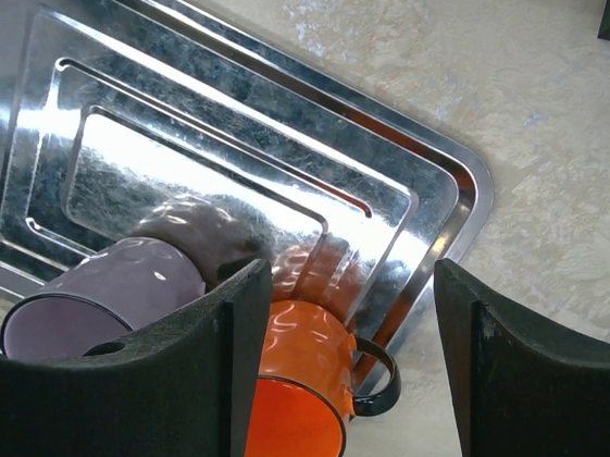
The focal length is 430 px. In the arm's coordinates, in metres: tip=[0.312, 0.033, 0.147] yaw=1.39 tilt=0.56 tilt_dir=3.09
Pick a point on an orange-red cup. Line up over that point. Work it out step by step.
Orange-red cup: at (306, 403)
Going straight down, the gripper lands at: (370, 176)
Error right in the picture ~ -0.045 m
Error up in the picture ~ -0.165 m
Picture right, in the arm's axes = (cos(yaw), sin(yaw)) = (cos(1.39), sin(1.39)) = (0.180, 0.984)
Picture up, in the arm's axes = (-sin(yaw), cos(yaw)) = (-0.984, 0.180)
Move = error right * picture right + error up * picture up = -0.045 * (0.180, 0.984) + (-0.165) * (-0.984, 0.180) = (0.154, -0.074) m
Target = tip + move = (0.312, 0.033) + (0.154, -0.074) = (0.466, -0.041) m
Length of the move = sqrt(0.154**2 + (-0.074)**2) = 0.171 m
Lined up to begin with (within 0.02 m)? 0.171 >= 0.02, so no
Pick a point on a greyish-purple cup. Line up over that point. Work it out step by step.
Greyish-purple cup: at (138, 280)
Going straight down, the gripper lands at: (370, 176)
Error right in the picture ~ -0.136 m
Error up in the picture ~ -0.052 m
Picture right, in the arm's axes = (cos(yaw), sin(yaw)) = (cos(1.39), sin(1.39)) = (0.180, 0.984)
Picture up, in the arm's axes = (-sin(yaw), cos(yaw)) = (-0.984, 0.180)
Move = error right * picture right + error up * picture up = -0.136 * (0.180, 0.984) + (-0.052) * (-0.984, 0.180) = (0.027, -0.143) m
Target = tip + move = (0.312, 0.033) + (0.027, -0.143) = (0.339, -0.110) m
Length of the move = sqrt(0.027**2 + (-0.143)**2) = 0.146 m
Lined up to begin with (within 0.02 m)? 0.146 >= 0.02, so no
